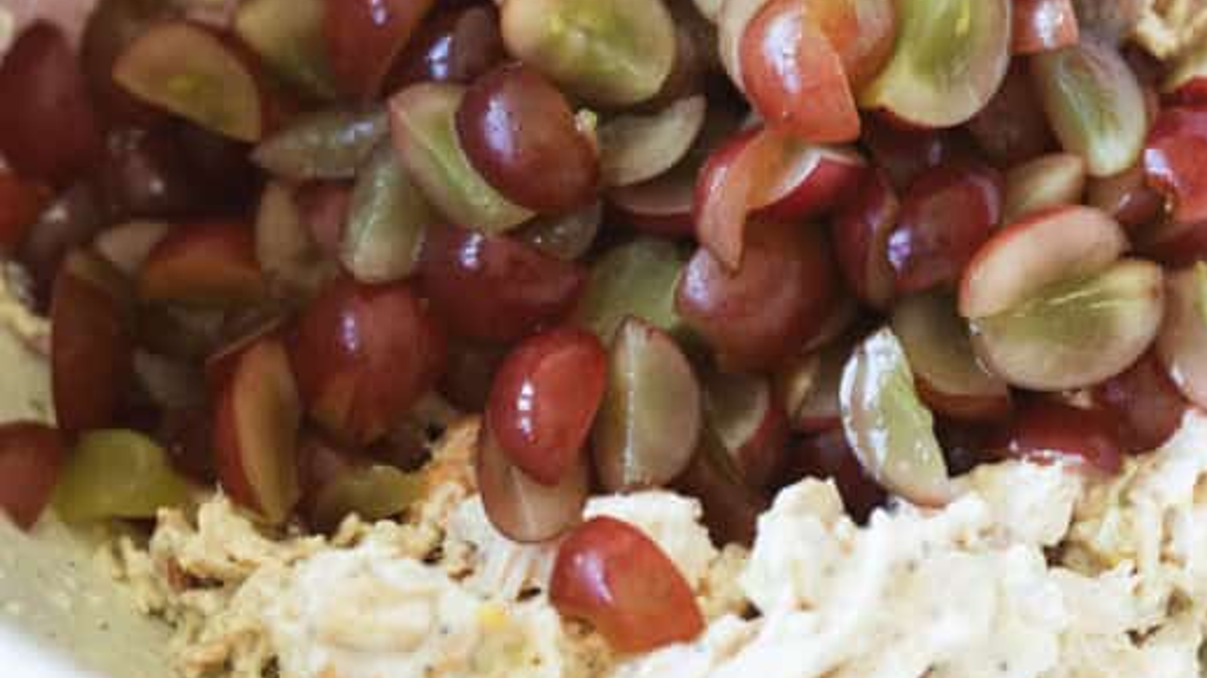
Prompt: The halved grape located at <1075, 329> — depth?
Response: It's about 46.4 centimeters away.

